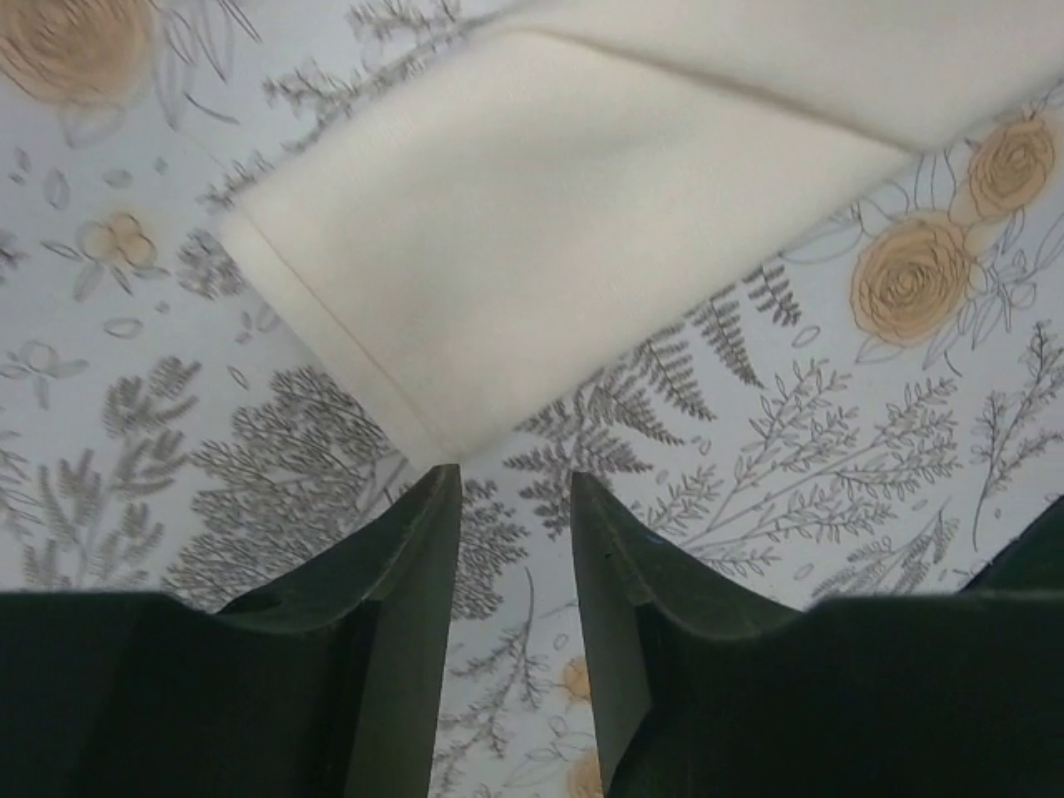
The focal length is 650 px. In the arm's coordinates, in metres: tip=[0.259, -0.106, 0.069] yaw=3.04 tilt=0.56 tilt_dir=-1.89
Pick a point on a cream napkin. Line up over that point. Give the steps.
Cream napkin: pixel (596, 167)
Spot straight below the gripper: (499, 433)
Gap right in the picture ~ 0.023 m
Gap up in the picture ~ 0.069 m
Picture right, in the arm's axes = (cos(yaw), sin(yaw)) = (cos(3.04), sin(3.04)) = (-0.995, 0.101)
Picture up, in the arm's axes = (-sin(yaw), cos(yaw)) = (-0.101, -0.995)
Move = gap right * picture right + gap up * picture up = 0.023 * (-0.995, 0.101) + 0.069 * (-0.101, -0.995) = (-0.030, -0.066) m
Target = tip + move = (0.259, -0.106) + (-0.030, -0.066) = (0.229, -0.172) m
Length of the move = sqrt((-0.030)**2 + (-0.066)**2) = 0.072 m
Lined up already (within 0.02 m)? 0.072 >= 0.02, so no
